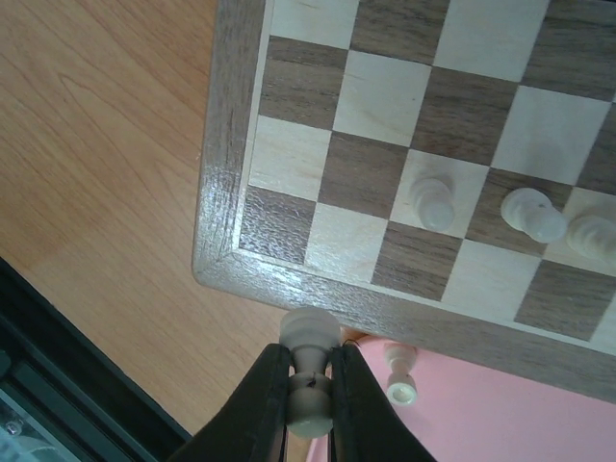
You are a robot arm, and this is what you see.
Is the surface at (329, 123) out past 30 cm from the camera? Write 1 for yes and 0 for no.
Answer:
0
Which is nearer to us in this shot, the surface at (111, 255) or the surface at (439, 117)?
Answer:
the surface at (439, 117)
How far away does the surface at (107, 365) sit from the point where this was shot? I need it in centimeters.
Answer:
Roughly 25.4 cm from the viewpoint.
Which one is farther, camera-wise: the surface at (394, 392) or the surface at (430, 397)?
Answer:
Looks like the surface at (430, 397).
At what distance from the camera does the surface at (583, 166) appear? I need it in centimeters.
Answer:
I'd estimate 13.4 cm.
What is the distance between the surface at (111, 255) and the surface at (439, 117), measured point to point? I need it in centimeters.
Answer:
roughly 18.9 cm
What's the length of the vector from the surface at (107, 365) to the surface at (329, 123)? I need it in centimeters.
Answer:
I'd say 22.4 cm.
